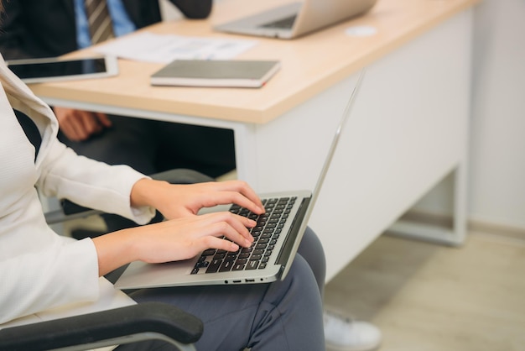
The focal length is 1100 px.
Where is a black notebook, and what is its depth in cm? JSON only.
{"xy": [215, 73], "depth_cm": 190.6}
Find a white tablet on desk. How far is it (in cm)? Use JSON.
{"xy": [63, 69], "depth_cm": 205.1}
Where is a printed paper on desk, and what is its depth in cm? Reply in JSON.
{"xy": [174, 47], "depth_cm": 219.9}
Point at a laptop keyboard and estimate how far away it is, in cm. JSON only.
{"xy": [259, 243], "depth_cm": 158.6}
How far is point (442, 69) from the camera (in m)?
2.376
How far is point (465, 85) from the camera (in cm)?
249.0
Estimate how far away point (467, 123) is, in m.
2.553
